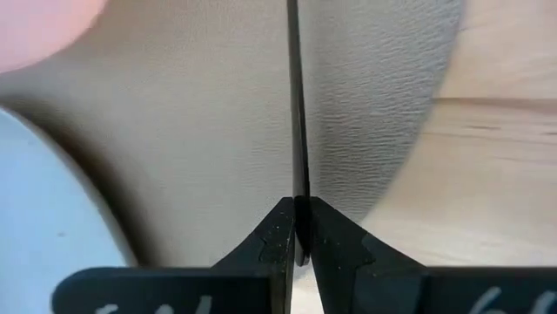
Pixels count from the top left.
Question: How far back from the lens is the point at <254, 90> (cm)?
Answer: 11.4 centimetres

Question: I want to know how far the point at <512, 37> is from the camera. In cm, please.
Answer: 7.8 centimetres

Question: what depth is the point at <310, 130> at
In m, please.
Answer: 0.108 metres

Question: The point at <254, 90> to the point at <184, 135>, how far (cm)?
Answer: 4.5 centimetres

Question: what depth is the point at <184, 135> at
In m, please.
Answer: 0.136 metres

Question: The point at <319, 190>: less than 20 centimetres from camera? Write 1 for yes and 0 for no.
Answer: 1

